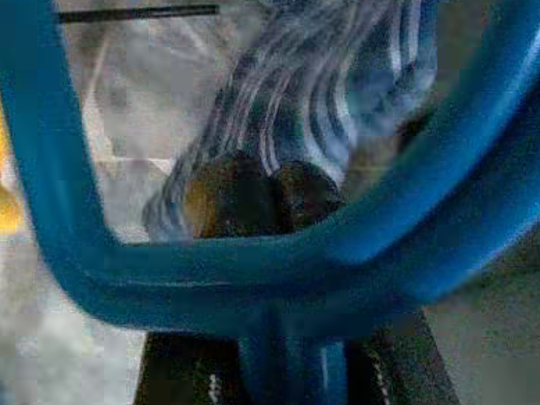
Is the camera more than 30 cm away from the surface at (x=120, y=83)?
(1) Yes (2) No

1

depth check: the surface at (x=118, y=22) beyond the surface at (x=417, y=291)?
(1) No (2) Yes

2

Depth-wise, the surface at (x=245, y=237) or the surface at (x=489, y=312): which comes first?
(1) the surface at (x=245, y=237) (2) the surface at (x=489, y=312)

1

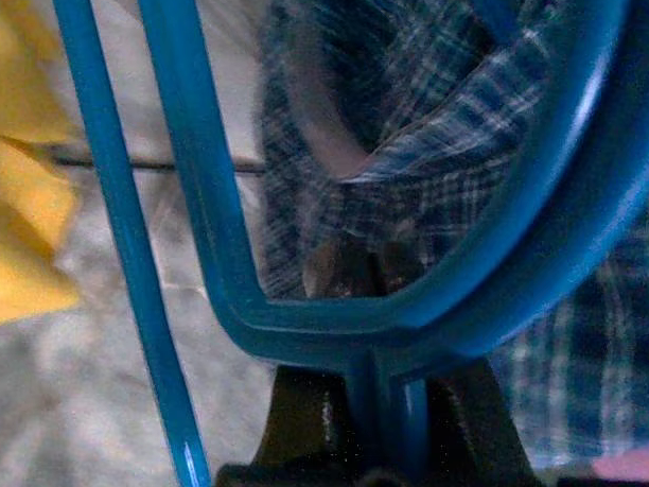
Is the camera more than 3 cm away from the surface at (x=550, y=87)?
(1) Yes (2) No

1

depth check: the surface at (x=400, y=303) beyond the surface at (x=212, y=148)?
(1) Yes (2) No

2

